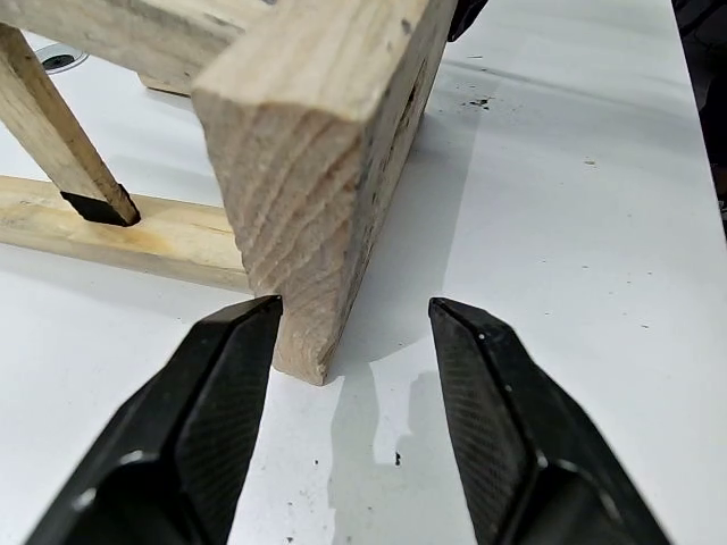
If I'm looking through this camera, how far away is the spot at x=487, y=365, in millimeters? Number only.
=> 65
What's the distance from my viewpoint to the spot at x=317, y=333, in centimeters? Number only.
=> 12.5
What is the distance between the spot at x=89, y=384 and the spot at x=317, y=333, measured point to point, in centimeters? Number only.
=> 11.8
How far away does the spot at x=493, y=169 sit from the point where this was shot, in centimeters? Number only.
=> 24.8
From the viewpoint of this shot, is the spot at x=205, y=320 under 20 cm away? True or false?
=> true
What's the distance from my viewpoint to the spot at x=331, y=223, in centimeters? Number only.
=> 8.1
